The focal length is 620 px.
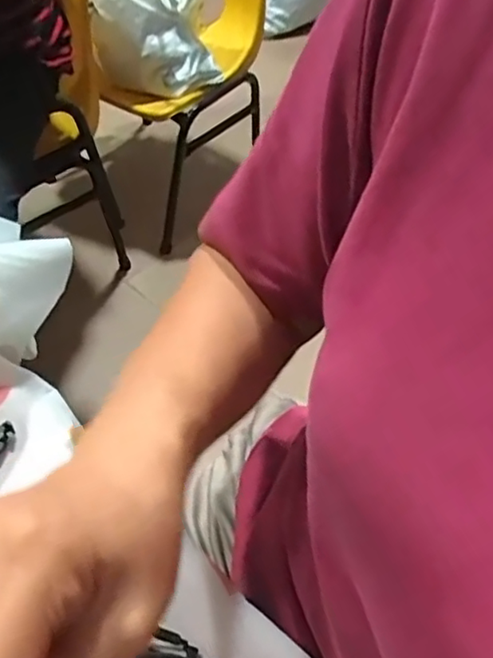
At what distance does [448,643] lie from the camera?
0.222m

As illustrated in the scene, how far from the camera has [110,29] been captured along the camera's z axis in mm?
1049

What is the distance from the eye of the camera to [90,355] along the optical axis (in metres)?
1.192

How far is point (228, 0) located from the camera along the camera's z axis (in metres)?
1.226

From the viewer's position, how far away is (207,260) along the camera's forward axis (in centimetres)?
33.6

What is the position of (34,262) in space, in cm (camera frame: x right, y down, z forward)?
(-14.3, -4.4, 41.1)

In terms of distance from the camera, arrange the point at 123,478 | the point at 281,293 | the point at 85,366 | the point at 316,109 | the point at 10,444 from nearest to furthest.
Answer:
1. the point at 123,478
2. the point at 316,109
3. the point at 281,293
4. the point at 10,444
5. the point at 85,366

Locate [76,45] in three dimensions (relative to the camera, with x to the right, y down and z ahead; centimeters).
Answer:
(-24.9, -41.3, 90.8)

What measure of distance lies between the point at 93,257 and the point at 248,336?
3.225 ft

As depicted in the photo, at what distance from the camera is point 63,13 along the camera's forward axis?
85.0cm

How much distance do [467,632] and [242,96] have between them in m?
1.171

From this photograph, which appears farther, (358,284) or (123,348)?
(123,348)

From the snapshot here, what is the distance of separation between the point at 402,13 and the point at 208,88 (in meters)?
0.996

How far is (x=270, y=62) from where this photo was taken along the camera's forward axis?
5.829 ft

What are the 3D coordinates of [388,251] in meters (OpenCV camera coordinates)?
(0.051, -0.028, 0.226)

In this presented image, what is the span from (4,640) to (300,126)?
231mm

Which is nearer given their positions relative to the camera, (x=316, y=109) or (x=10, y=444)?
(x=316, y=109)

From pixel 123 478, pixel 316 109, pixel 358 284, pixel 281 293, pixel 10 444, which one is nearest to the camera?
pixel 123 478

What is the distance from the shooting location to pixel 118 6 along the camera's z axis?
40.88 inches

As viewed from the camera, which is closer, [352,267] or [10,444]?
[352,267]

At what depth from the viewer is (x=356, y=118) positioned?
0.246m

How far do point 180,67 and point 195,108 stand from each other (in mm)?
76

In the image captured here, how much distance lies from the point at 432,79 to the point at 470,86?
0.013m
